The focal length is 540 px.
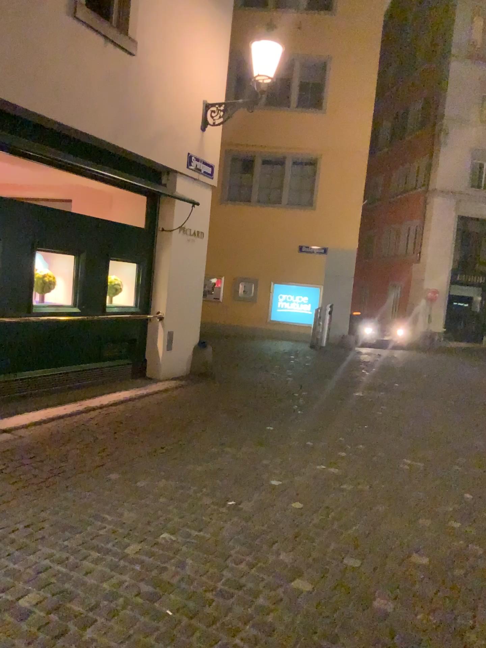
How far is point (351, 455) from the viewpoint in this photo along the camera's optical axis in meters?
4.85

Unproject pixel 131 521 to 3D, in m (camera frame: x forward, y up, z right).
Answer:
(3.33, -1.27, -0.68)

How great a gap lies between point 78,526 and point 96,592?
72 cm

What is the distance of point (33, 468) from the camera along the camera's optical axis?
413 centimetres

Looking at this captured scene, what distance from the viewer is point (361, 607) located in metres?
2.63

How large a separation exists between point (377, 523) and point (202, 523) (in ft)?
3.82

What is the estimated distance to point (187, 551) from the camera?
2.99 metres

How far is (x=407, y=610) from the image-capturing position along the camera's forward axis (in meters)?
2.65

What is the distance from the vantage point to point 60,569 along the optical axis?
275 centimetres

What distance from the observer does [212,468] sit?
4387mm

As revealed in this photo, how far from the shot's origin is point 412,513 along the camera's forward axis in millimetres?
3777

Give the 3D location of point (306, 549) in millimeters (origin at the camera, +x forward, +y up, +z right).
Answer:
(3135, -1354, 374)

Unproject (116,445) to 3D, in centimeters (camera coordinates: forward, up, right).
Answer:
(483, -115, -113)

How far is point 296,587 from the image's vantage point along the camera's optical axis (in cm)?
274
